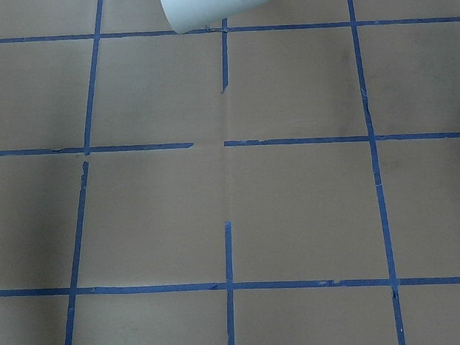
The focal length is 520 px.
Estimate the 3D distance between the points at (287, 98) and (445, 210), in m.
0.316
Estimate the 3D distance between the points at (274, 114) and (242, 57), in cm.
13.0
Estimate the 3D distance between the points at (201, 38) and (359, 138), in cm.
34.6
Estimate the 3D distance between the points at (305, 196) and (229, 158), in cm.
14.1
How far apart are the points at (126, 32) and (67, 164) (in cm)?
28.3
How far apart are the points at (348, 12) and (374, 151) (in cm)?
29.2
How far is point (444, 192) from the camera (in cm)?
82.8
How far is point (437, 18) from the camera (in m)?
0.964
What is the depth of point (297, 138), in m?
0.879
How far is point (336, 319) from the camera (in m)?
0.758
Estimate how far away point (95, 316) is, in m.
0.777
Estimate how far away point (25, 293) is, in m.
0.797
